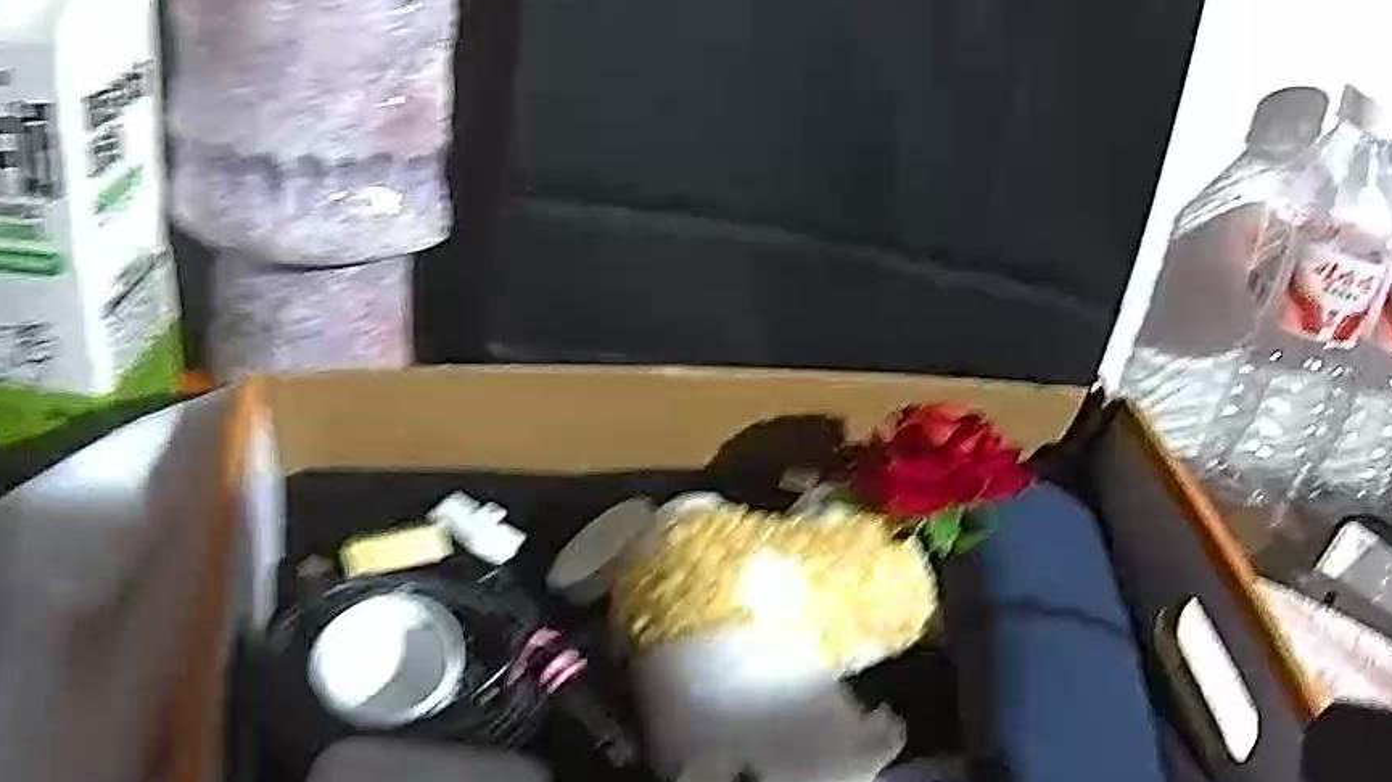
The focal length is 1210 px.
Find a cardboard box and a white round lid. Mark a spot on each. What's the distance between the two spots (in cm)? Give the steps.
Cardboard box: pixel (618, 404), depth ≈ 40.1 cm
White round lid: pixel (388, 657), depth ≈ 34.2 cm
Offset in the image plane ≈ 10.4 cm
Depth offset = 40.1 - 34.2 = 5.9 cm
Total distance = √(offset in the image plane² + depth offset²) = √(10.4² + 5.9²) = 12.0 cm
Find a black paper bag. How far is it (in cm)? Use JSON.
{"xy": [860, 66], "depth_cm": 41.0}
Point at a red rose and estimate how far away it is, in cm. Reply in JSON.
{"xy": [940, 460], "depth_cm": 35.5}
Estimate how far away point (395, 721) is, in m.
0.325
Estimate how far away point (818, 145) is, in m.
0.429
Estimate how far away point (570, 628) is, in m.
0.363
